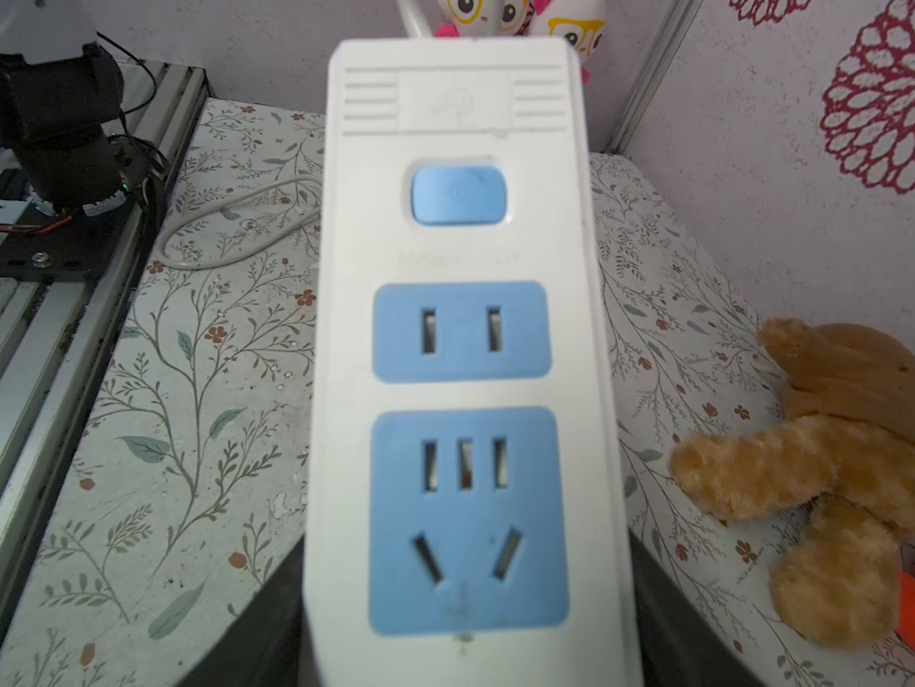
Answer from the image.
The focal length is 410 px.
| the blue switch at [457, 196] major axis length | 0.02 m. |
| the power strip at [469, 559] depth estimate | 0.07 m. |
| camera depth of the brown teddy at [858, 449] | 0.31 m. |
